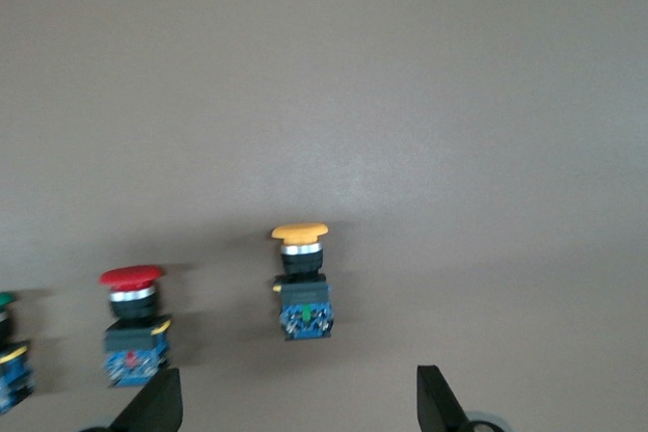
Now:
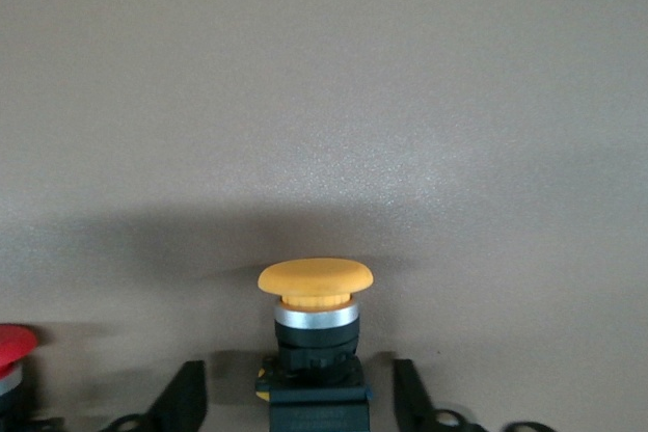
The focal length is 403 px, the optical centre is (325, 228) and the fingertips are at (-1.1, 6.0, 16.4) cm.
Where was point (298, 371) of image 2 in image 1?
[293, 275]
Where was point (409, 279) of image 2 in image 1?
[352, 232]
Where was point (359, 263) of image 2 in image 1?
[322, 223]
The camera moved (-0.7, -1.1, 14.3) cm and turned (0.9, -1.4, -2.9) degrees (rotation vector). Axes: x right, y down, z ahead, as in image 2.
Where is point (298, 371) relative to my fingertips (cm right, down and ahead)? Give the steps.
In image 1: (293, 275)
Lens distortion: small
Corrected for the turn = (293, 275) rotated by (-0.9, 1.4, 2.9) degrees = (300, 280)
Disparity in y = 280 − 371 = -91 px
Pixels from centre = 280 − 228 = 52 px
Depth = (focal length × move down − pixels from centre × move ahead) ÷ disparity = (403 × (-1.1) − 52 × 14.3) ÷ (-91) = (-443.3 − 743.6) ÷ (-91) = -1186.9 ÷ (-91) = 13.0 cm
Right of the camera = (x − centre x) × depth ÷ focal length = (298 − 325) × 13.0 ÷ 403 = -0.9 cm
Down from the camera = (y − centre y) × depth ÷ focal length = (371 − 228) × 13.0 ÷ 403 = 4.6 cm
Offset = (right, down, depth) − fingertips = (-0.9, 4.6, 13.0) − (-1.1, 6.0, 16.4) = (0.2, -1.4, -3.4) cm
Between the fingers? maybe
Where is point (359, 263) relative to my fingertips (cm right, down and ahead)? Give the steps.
In image 1: (322, 223)
Lens distortion: small, but the point shifts too little to triangulate reliably
Depth ≈ 14.8 cm
Right of the camera = (x − centre x) × depth ÷ focal length = (359 − 325) × 14.8 ÷ 403 = 1.2 cm
Down from the camera = (y − centre y) × depth ÷ focal length = (263 − 228) × 14.8 ÷ 403 = 1.3 cm
Offset = (right, down, depth) − fingertips = (1.2, 1.3, 14.8) − (-1.1, 6.0, 16.4) = (2.3, -4.7, -1.6) cm
Between the fingers? no
